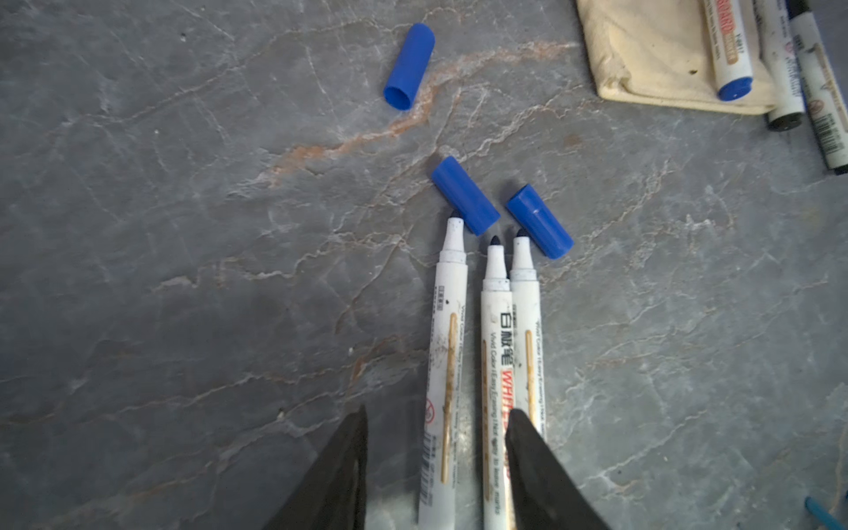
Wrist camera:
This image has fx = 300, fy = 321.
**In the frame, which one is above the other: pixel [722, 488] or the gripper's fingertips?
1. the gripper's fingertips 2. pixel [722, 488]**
1. the gripper's fingertips

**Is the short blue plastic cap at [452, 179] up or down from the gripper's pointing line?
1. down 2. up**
2. up

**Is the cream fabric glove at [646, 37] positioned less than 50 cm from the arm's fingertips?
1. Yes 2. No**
1. Yes

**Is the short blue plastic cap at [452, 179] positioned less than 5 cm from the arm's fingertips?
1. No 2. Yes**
1. No

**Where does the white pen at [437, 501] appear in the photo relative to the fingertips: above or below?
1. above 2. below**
2. below

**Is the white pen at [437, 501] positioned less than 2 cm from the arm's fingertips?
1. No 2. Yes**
1. No

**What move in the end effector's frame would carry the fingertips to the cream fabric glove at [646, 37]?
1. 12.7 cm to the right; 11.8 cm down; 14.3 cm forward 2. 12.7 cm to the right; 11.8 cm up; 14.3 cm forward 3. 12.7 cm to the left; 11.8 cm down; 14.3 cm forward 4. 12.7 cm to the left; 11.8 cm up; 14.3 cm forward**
2. 12.7 cm to the right; 11.8 cm up; 14.3 cm forward

